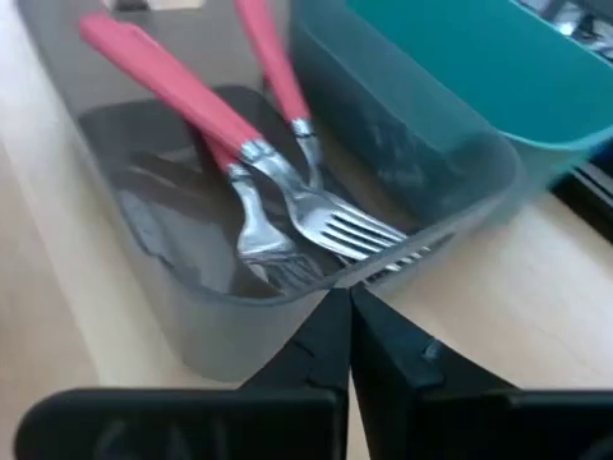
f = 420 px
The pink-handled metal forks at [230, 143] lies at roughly 202mm from the camera.
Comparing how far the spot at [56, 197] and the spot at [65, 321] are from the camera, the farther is the spot at [56, 197].
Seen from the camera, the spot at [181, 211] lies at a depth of 206mm.
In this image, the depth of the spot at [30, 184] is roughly 195mm.
